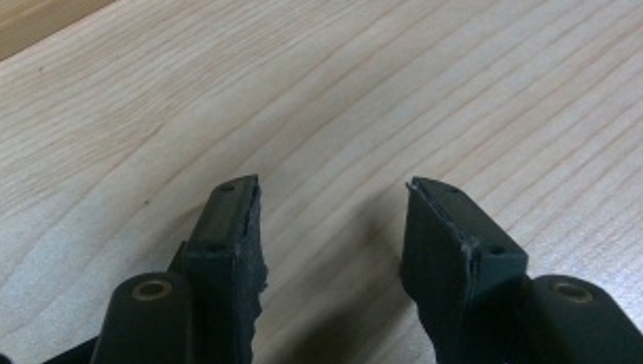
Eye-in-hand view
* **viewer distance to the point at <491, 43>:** 5.4 inches
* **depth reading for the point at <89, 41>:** 5.2 inches
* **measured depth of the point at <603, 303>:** 2.6 inches
